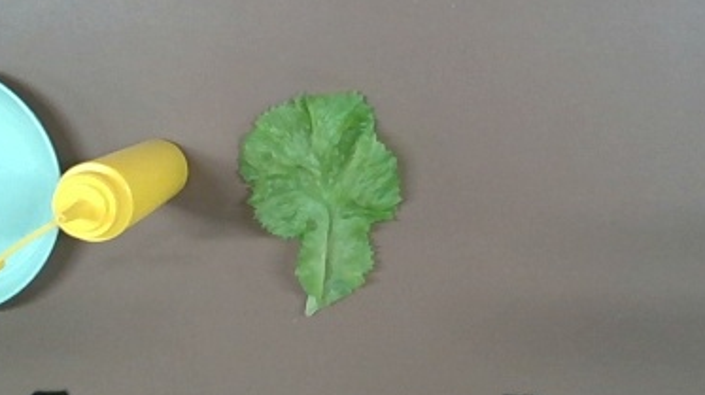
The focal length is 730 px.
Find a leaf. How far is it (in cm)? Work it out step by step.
Position in the image: (318, 167)
Opposite edges: (284, 102), (368, 271)
Size in the image = √((368 − 284)² + (271 − 102)²) = 189 px
True size ≈ 14.3 cm
Distance from the camera = focal length × true size ÷ size in the image = 730 × 14.3 ÷ 189 = 55.2 cm
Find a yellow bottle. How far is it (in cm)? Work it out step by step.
Position in the image: (106, 191)
Opposite edges: (109, 155), (133, 223)
Size in the image = √((133 − 109)² + (223 − 155)²) = 72 px
True size ≈ 4.5 cm
Distance from the camera = focal length × true size ÷ size in the image = 730 × 4.5 ÷ 72 = 45.6 cm
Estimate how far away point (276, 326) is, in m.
0.579
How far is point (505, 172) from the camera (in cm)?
55.2
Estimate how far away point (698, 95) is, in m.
0.535
